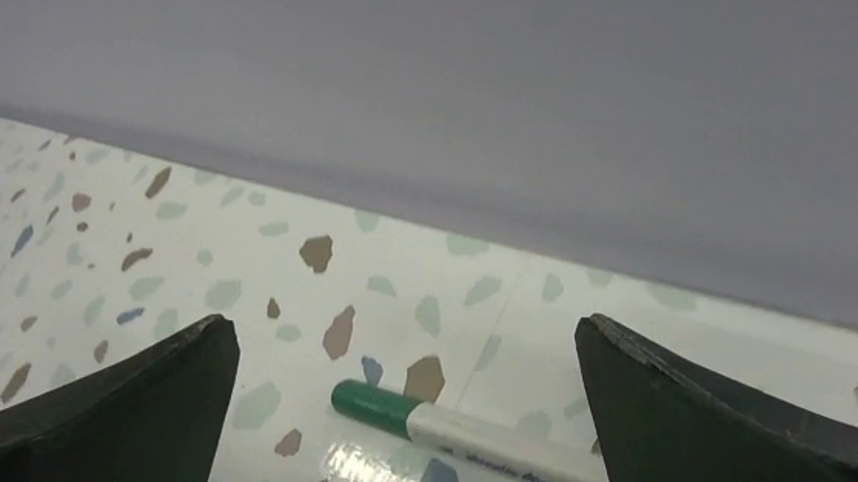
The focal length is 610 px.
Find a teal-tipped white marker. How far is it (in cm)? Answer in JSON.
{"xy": [570, 471], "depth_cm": 16.4}
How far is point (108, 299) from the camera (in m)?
0.289
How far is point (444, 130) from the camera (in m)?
0.191
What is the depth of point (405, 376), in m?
0.201
